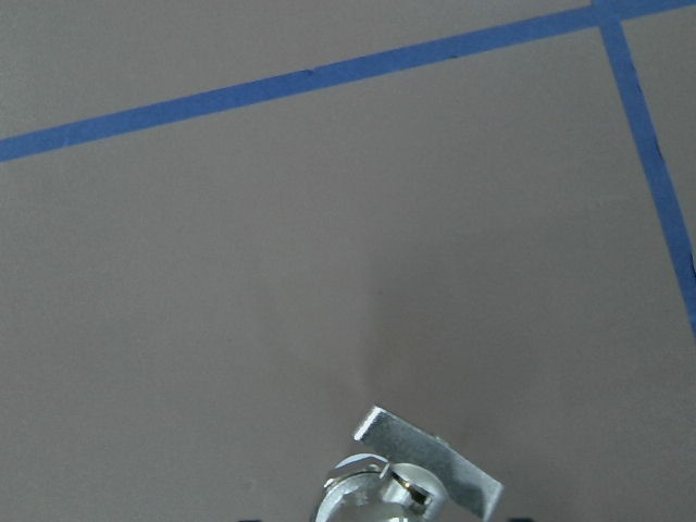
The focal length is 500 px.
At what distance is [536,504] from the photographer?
0.21 meters

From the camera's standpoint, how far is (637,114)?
0.22m

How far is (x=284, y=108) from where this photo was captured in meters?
0.22

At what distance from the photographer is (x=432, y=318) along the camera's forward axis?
0.698 ft

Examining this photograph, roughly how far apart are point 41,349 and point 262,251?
10.0 centimetres

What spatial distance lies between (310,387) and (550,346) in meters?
0.10

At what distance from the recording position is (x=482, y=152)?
0.718 feet

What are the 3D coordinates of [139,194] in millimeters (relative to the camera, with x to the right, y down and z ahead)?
(-89, -29, 215)

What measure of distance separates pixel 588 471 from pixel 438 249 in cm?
11.0

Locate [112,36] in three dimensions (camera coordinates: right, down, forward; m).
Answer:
(-0.104, -0.100, 0.222)

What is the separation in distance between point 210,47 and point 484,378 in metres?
0.19

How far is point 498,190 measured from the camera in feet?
0.71

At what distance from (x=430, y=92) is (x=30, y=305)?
192mm

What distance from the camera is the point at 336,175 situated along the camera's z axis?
0.715 ft

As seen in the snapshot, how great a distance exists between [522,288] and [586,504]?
0.302 feet

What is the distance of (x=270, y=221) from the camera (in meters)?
0.22

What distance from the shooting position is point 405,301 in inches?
8.40

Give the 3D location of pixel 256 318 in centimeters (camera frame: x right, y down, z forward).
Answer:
(-3.9, 2.3, 21.3)
